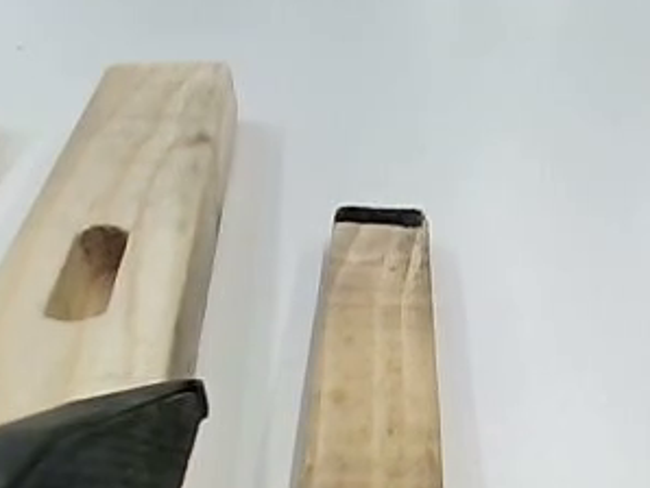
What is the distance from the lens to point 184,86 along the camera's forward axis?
0.212m

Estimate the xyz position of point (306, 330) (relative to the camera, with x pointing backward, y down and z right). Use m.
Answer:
(-0.153, 0.020, -0.004)

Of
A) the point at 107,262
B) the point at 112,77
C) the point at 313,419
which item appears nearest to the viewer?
the point at 313,419

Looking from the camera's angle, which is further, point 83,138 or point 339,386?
point 83,138

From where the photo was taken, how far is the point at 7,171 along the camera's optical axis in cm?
21.4

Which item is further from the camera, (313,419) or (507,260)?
(507,260)

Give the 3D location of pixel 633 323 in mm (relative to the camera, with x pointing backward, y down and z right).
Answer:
(-151, 18, 75)

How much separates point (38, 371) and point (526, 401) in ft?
0.297

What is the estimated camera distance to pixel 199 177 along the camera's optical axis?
0.565 ft

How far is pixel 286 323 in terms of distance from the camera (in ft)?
0.509

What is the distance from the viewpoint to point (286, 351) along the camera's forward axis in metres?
0.148

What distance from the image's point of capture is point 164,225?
0.508ft

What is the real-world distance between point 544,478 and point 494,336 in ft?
0.130

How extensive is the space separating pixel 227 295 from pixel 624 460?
0.321 ft

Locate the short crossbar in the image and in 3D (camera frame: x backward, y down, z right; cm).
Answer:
(363, 386), at (-12.6, 2.7, 0.7)

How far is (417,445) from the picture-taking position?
0.375 ft

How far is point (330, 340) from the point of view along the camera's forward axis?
0.136m

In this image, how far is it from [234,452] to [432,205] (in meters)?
0.099
